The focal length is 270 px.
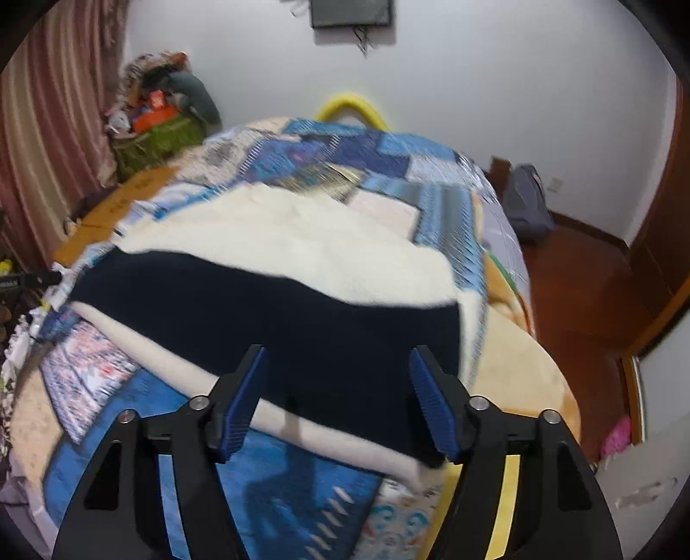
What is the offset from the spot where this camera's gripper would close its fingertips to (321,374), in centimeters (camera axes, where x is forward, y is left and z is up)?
(2.9, 1.0, -1.8)

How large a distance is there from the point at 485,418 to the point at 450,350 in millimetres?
108

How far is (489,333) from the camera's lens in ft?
0.67

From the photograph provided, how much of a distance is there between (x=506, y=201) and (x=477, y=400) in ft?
4.57

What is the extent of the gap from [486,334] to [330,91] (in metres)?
1.45

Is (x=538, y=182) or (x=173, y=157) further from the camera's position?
(x=538, y=182)

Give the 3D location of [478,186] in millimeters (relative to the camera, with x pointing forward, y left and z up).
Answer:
(516, -324, 228)

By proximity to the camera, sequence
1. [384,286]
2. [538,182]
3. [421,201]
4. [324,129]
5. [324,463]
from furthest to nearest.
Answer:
[538,182] → [324,129] → [421,201] → [384,286] → [324,463]

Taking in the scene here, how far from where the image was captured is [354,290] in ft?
0.69

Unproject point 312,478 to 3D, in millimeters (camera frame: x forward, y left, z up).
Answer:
(133, 15, -119)

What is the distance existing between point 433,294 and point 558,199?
1722 millimetres

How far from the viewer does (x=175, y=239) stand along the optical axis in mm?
271

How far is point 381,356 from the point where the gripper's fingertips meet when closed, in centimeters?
5.0

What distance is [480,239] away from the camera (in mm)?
383

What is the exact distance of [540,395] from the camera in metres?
0.17

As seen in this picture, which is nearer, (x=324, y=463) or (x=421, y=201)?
(x=324, y=463)

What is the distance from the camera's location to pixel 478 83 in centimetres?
89.5

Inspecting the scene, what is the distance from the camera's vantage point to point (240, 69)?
1098 mm

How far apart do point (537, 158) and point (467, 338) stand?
61.54 inches

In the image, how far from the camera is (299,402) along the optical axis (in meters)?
0.15

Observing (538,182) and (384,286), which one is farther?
(538,182)

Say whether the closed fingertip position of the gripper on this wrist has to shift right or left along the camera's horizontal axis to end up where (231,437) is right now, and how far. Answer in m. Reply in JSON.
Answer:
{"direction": "left", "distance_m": 0.032}

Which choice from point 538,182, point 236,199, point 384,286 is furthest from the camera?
point 538,182

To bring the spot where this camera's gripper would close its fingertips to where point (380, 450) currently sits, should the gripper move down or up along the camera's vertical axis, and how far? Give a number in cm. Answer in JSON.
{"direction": "down", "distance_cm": 5.6}

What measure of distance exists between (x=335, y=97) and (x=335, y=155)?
36.43 inches

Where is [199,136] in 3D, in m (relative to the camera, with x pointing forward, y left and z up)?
(1.385, 0.908, 0.991)

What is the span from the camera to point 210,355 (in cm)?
17.0
